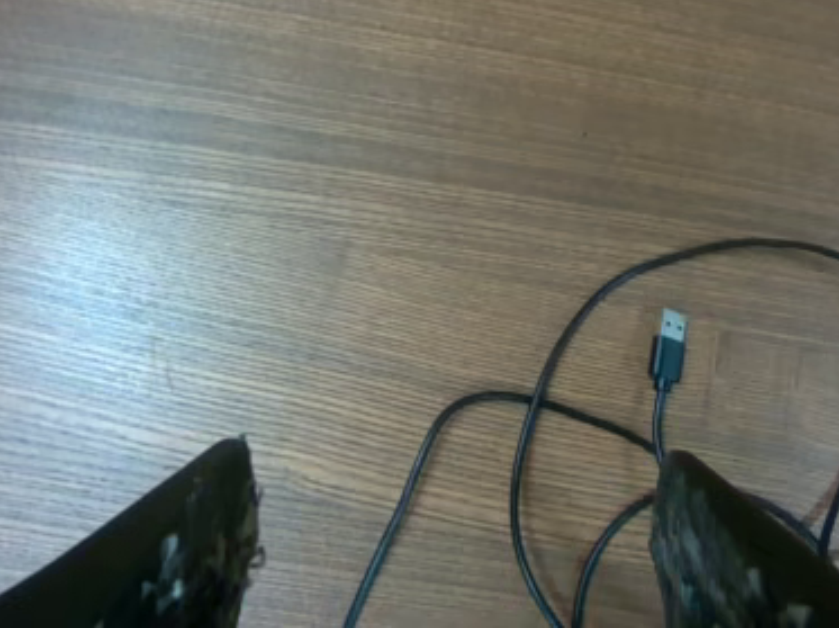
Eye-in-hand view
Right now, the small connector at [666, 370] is 9.0 inches from the gripper tips.
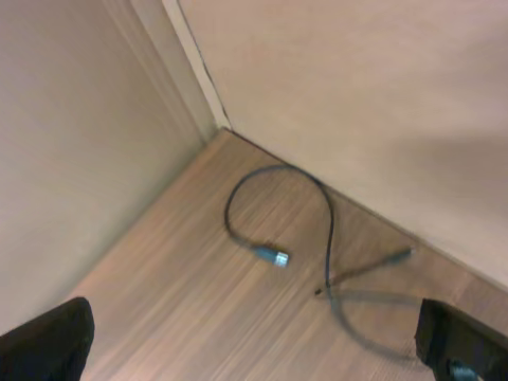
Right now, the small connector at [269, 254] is 13.2 inches from the gripper tips.
